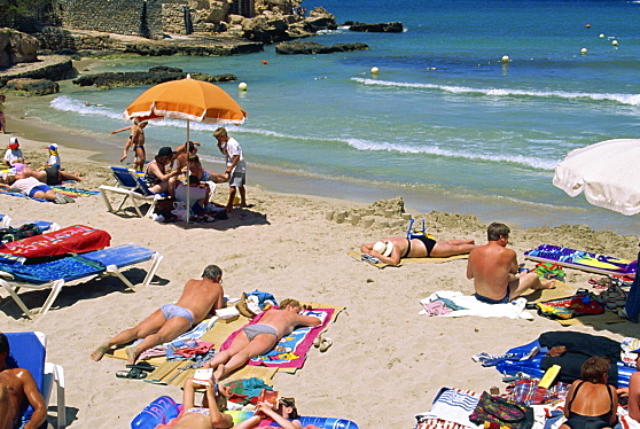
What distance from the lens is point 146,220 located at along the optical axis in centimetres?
1005

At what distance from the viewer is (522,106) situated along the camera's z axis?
23.4 metres

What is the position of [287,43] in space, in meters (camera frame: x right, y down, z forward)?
(-2.01, -10.46, 47.34)

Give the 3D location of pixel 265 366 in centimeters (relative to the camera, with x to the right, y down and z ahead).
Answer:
(-42, 117, 599)

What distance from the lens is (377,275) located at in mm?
8215

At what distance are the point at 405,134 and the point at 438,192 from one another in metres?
5.66

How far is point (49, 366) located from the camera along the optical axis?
202 inches

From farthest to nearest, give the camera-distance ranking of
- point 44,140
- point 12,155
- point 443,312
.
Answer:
point 44,140, point 12,155, point 443,312

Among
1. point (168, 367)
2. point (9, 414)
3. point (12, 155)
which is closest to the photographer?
point (9, 414)

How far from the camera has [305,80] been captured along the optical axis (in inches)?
1235

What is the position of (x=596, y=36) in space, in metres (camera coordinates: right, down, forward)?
(20.50, -13.26, 59.09)

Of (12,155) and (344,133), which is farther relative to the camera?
(344,133)

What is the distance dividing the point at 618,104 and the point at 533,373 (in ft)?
66.2

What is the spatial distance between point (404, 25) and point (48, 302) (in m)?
74.9

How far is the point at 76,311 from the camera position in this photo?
7.02m

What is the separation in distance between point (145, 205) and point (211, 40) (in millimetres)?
36660

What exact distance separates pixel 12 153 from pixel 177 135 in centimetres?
652

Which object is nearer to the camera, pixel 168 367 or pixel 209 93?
pixel 168 367

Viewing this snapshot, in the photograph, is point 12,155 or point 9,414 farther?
point 12,155

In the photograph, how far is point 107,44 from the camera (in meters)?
41.6

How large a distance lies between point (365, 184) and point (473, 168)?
2.41m

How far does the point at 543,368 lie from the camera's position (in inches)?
227

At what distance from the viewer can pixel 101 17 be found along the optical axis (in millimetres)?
45302
